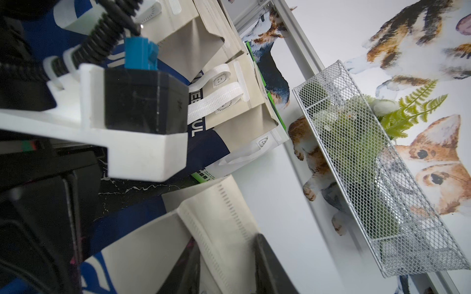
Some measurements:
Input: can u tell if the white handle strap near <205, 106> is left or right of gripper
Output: Left
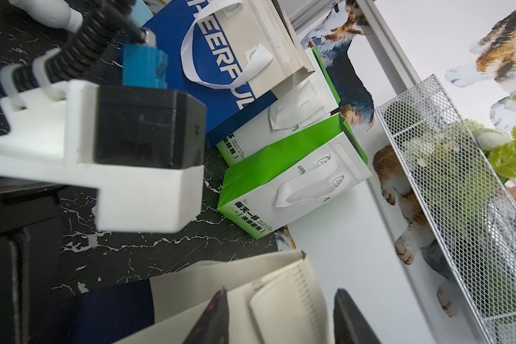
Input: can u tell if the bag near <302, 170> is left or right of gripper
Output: Right
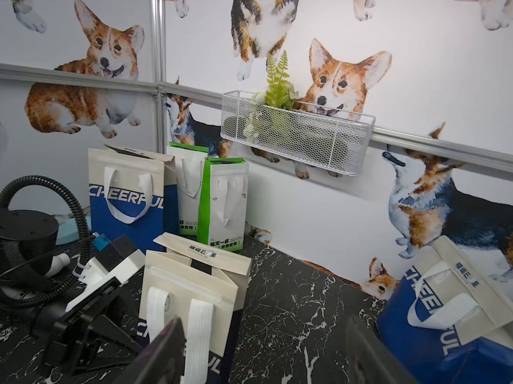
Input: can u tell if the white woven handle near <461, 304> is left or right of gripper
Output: Right
